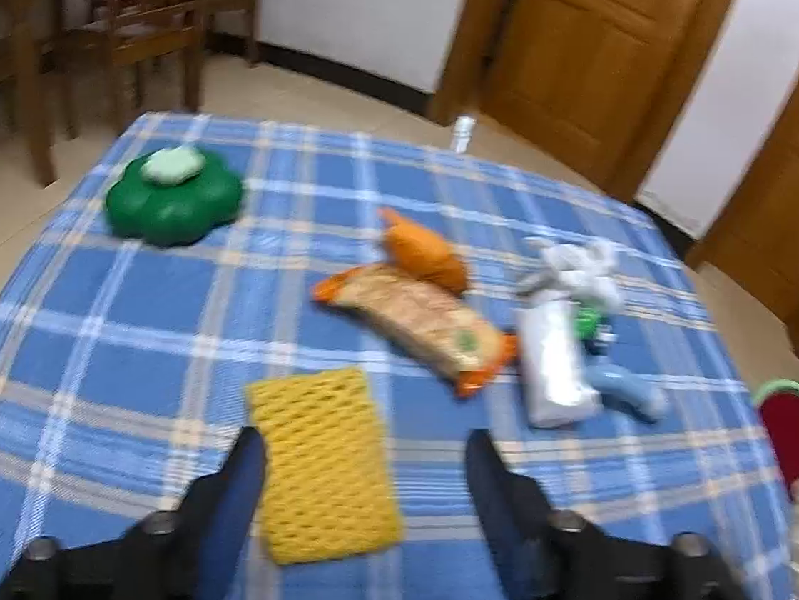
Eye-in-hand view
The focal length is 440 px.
If pixel rows were numbered from the bottom of the photo upward, which of the orange packet at x=426, y=248 or the white packet at x=551, y=366 would sit on a lower-numbered row?
the white packet
Suppose the image is rotated so its left edge becomes the top edge. Would the orange packet at x=426, y=248 be below or above the white packet at x=551, y=366?
above
If the white packet at x=551, y=366 tows the orange packet at x=426, y=248 behind it, which way is the pair heading in the image, left or right?
right
